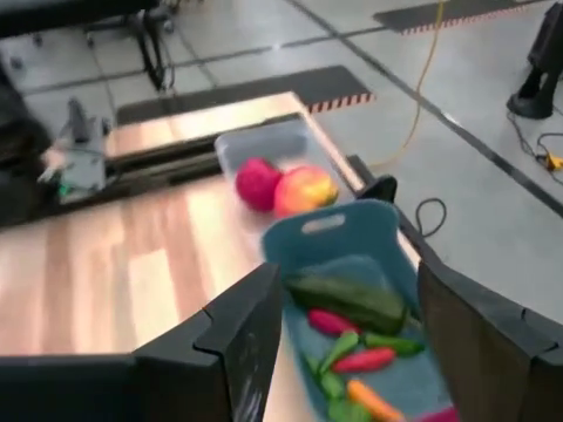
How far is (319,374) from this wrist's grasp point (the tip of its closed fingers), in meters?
0.26

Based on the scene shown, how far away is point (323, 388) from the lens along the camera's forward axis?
329 mm

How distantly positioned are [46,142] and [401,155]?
5.281 feet

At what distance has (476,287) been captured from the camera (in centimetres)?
8.2

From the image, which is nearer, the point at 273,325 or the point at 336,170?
the point at 273,325

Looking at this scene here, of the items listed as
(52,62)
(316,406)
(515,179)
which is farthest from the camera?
(52,62)

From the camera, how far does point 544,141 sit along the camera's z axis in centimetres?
183.4

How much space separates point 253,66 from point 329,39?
26.20 inches

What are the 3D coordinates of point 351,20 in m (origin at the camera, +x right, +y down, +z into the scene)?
(0.547, -1.486, 2.941)

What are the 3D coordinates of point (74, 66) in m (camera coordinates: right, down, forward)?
(-1.323, -0.931, 2.563)

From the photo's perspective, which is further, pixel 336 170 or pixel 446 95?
pixel 446 95

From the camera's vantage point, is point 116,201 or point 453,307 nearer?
point 453,307

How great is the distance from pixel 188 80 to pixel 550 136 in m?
2.06

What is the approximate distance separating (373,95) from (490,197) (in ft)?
3.07

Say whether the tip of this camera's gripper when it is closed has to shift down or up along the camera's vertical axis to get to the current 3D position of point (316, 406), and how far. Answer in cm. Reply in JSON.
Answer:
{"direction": "down", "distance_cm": 14.0}

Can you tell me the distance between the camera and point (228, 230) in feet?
1.57

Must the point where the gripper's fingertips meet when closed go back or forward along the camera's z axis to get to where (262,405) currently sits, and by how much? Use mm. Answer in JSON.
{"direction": "back", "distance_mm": 23}

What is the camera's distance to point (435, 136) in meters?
1.90

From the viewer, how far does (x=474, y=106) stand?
2.08 metres

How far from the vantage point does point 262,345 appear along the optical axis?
0.08 meters

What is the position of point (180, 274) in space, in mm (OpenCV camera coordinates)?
(-111, 71, 435)

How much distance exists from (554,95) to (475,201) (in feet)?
3.15

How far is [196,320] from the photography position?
72 millimetres

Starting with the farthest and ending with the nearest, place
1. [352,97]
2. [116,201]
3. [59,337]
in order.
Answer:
[352,97]
[116,201]
[59,337]

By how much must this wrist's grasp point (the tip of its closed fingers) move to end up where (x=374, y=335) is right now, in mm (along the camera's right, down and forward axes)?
(69, 100, 248)

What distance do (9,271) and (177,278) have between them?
190 millimetres

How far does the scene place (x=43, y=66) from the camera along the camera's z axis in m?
2.58
